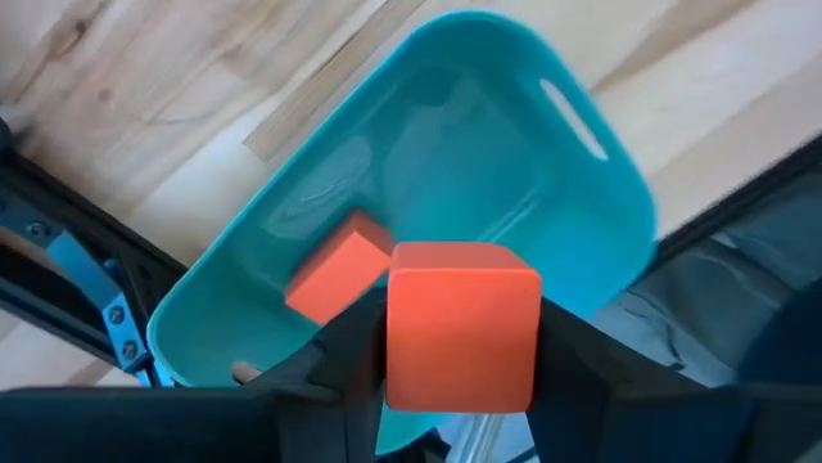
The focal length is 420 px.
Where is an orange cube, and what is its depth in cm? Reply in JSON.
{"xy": [464, 287], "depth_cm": 8.1}
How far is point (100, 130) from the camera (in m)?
0.207
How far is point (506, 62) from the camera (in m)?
0.179
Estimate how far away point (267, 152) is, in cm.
22.3
